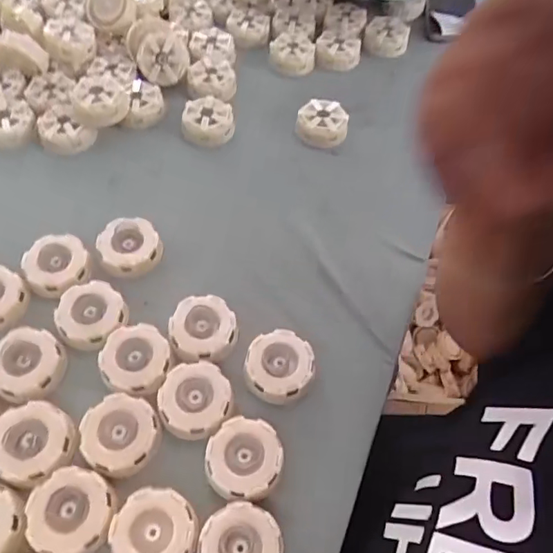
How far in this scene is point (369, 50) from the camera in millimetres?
667

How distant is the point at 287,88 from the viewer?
65.0cm

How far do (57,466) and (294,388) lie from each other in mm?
198

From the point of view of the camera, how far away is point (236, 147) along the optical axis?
610 mm

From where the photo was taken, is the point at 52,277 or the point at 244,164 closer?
the point at 52,277

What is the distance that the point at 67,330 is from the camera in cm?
45.4

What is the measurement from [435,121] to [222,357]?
314mm

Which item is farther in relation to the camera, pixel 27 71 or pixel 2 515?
pixel 27 71

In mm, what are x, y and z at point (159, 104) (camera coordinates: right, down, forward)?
(-136, -201, 592)

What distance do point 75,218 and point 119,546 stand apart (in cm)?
40.9

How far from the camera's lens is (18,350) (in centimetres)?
43.7

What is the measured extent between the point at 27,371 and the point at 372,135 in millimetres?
446

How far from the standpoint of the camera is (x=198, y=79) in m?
0.621

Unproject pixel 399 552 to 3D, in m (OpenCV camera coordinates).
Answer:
(0.090, 0.203, 0.374)

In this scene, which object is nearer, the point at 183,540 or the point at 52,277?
the point at 183,540

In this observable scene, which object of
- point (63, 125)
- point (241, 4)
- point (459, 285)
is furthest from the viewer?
point (241, 4)

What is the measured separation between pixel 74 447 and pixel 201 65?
0.463 m

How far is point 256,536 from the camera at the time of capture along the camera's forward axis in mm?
372

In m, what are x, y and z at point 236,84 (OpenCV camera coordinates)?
(-0.050, -0.239, 0.635)

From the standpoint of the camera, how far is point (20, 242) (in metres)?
0.658

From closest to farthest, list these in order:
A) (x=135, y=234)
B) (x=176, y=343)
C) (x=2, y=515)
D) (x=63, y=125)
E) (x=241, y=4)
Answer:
(x=2, y=515)
(x=176, y=343)
(x=135, y=234)
(x=63, y=125)
(x=241, y=4)

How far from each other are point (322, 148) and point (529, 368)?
1.192ft

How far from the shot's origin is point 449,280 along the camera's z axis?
0.308m
